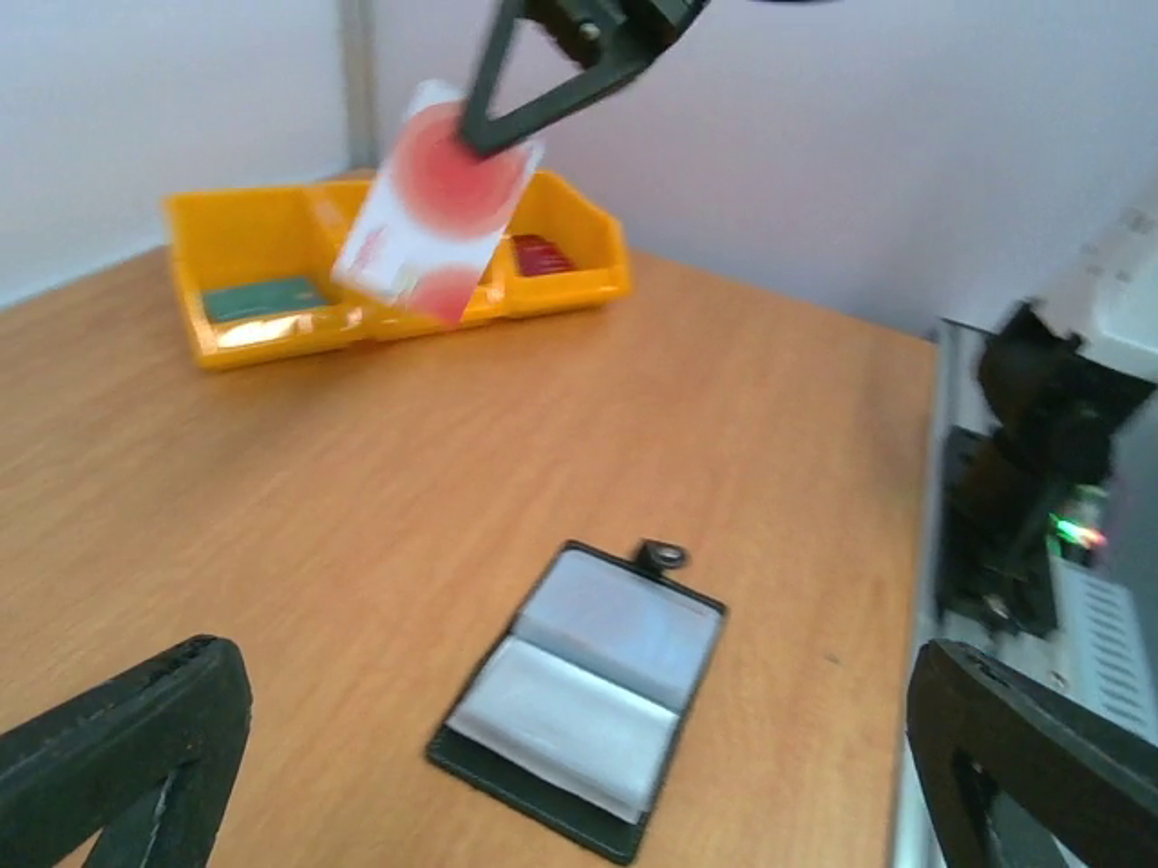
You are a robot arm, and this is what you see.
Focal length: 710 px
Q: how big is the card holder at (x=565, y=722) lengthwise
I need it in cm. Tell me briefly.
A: Probably 16.1 centimetres.
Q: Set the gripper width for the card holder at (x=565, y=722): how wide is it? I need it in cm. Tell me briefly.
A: Around 10.3 centimetres across.
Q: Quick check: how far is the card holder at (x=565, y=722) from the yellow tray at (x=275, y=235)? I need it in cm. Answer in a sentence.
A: They're about 49.0 centimetres apart.
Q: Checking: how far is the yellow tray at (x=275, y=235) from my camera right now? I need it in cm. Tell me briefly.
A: 61.6 centimetres from the camera.
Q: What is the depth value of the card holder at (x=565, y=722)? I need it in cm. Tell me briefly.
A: Somewhere near 33.2 centimetres.
